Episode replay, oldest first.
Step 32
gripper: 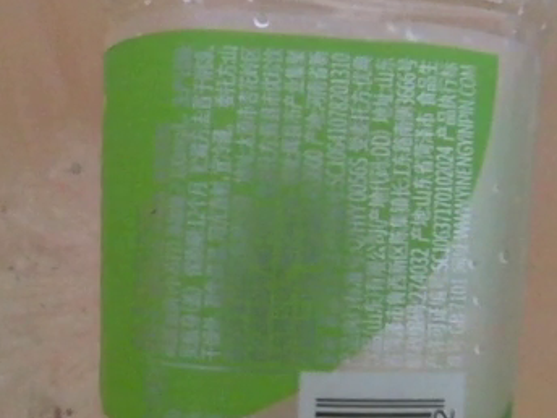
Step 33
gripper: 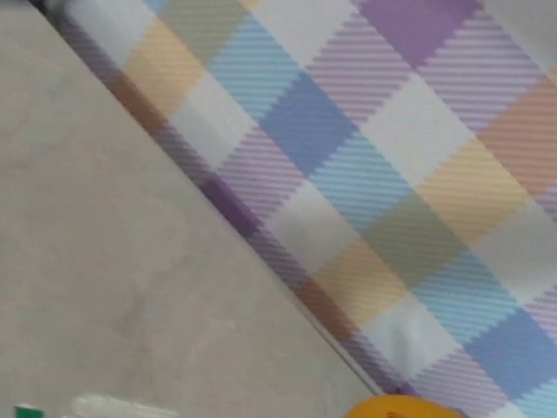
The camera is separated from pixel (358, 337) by 78.2 centimeters.
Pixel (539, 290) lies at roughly 66.8 centimeters from the camera.
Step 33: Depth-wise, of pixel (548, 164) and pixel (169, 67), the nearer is pixel (548, 164).
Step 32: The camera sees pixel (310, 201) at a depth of 6.3 centimeters.
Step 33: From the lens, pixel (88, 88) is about 71.6 centimeters away.
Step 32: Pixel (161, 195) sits 6.3 centimeters from the camera.
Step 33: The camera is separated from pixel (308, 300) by 79.7 centimeters.
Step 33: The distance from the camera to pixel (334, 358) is 69.2 centimeters.
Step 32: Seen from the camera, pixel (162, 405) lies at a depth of 6.2 centimeters.
